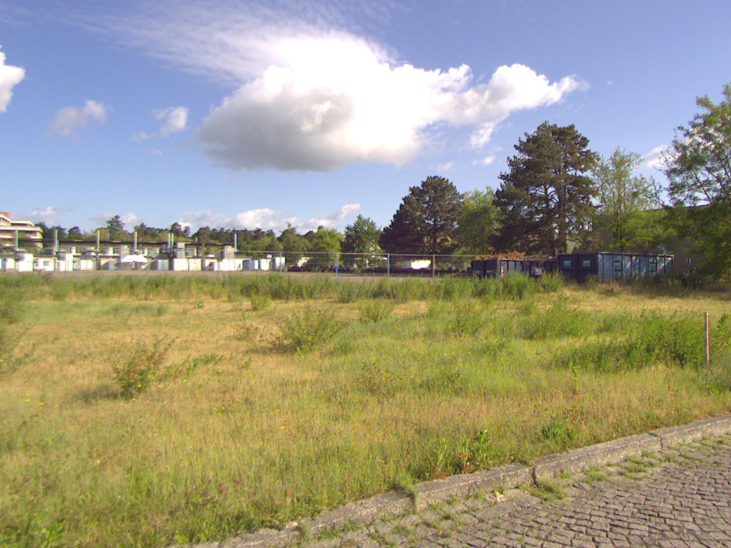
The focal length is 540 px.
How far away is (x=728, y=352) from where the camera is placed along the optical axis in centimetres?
718

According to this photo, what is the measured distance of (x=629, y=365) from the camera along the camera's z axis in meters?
6.87

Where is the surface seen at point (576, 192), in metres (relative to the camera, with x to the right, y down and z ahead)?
(24.79, -9.20, 62.18)

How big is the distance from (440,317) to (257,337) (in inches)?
156

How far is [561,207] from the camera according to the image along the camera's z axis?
207 feet

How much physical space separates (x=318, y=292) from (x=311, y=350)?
1024cm

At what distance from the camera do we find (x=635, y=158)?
59.4 m

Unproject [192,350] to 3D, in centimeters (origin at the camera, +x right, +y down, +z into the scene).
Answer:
(-272, 116, 869)

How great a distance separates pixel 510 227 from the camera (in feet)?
212

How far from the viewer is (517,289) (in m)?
19.7

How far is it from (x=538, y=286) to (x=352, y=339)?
14376mm

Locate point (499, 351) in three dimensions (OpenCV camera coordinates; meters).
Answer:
(1.93, 1.07, 7.69)

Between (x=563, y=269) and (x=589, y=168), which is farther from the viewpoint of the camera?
(x=589, y=168)

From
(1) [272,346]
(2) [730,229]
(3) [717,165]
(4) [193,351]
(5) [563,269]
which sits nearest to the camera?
(4) [193,351]

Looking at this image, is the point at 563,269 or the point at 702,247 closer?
the point at 563,269

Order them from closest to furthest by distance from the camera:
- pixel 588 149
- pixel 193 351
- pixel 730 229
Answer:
pixel 193 351, pixel 730 229, pixel 588 149

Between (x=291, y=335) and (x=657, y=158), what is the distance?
27815 millimetres

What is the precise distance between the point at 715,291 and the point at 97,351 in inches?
876

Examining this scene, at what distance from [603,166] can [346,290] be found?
177 ft

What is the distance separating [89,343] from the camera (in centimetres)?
933

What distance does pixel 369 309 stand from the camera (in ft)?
41.0

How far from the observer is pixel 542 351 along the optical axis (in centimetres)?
755

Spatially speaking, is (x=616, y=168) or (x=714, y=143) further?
(x=616, y=168)
